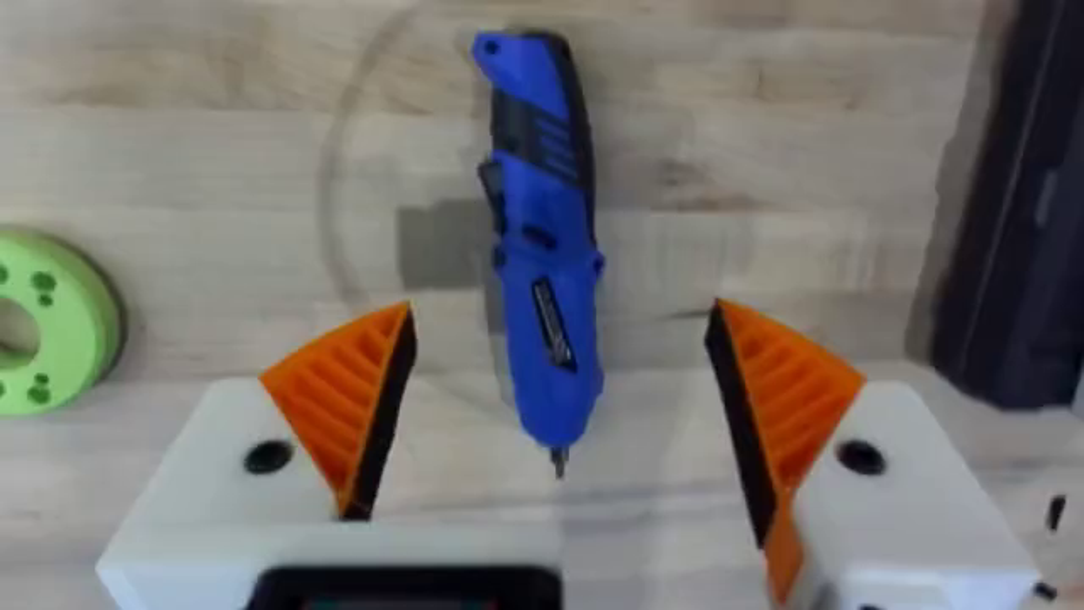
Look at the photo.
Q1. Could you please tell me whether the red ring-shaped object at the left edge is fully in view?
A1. The ring-shaped object is actually light green, and it is cut off by the left edge.

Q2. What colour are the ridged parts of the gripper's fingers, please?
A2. They are orange.

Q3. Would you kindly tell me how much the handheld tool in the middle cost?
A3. Sorry, I can't tell its price.

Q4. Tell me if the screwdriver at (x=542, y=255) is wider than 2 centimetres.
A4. yes

